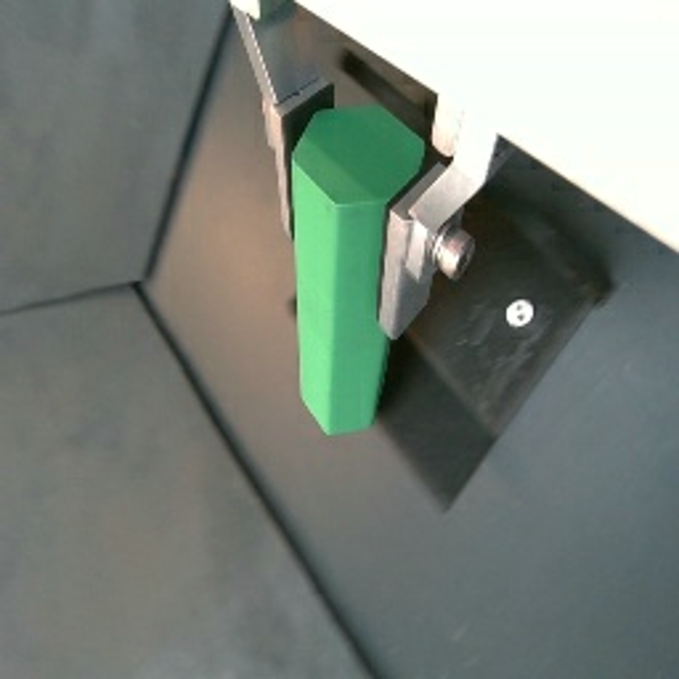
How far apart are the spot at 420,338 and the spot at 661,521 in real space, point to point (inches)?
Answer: About 4.9 in.
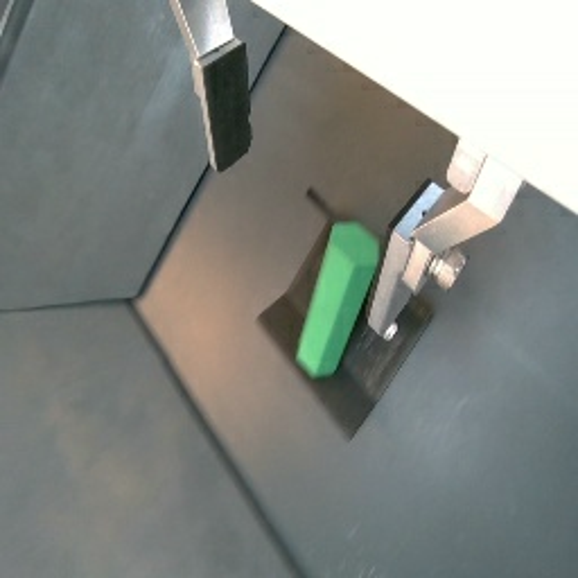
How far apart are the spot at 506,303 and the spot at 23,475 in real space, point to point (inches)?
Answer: About 18.1 in.
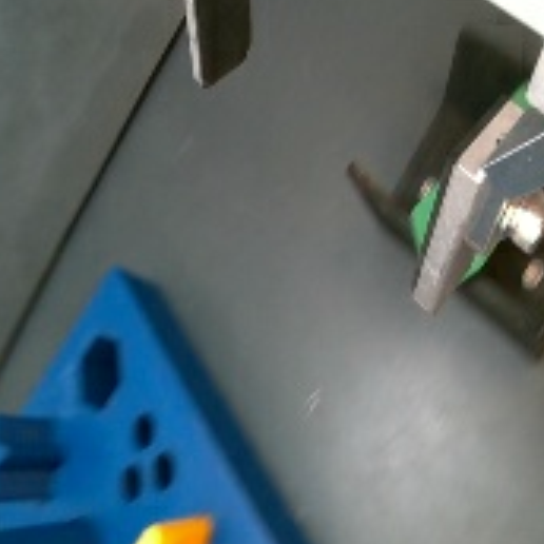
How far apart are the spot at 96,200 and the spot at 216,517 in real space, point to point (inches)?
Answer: About 10.8 in.
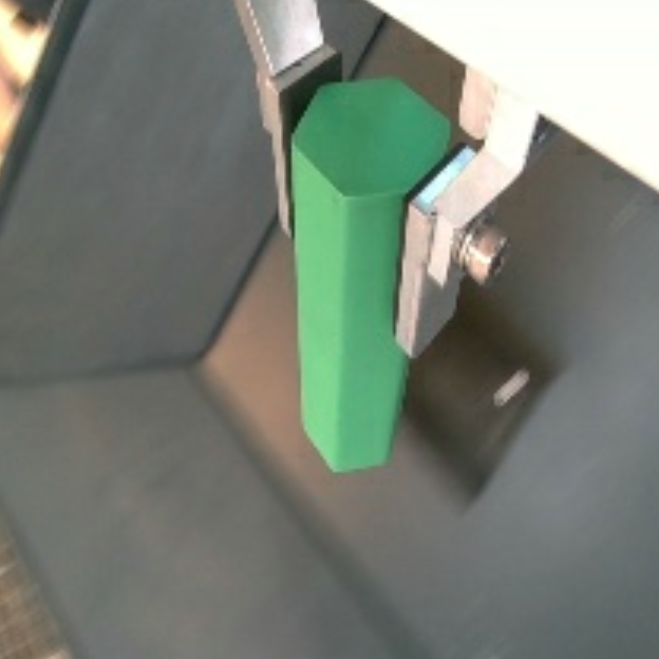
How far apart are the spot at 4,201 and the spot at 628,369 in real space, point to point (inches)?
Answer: About 21.1 in.
